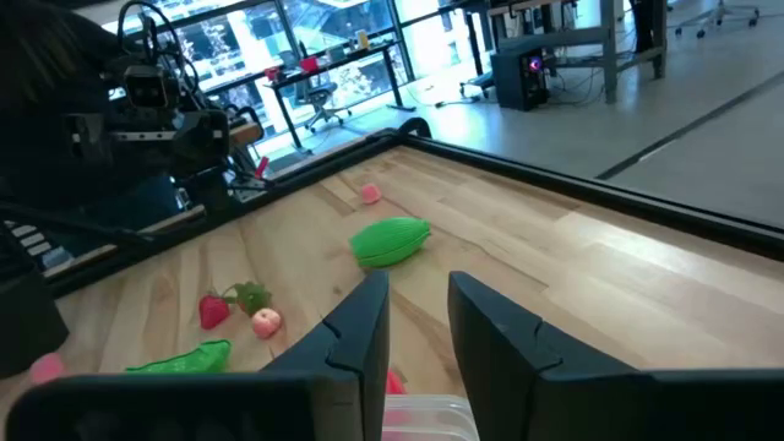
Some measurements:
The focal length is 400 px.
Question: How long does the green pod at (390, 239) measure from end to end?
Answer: 85 mm

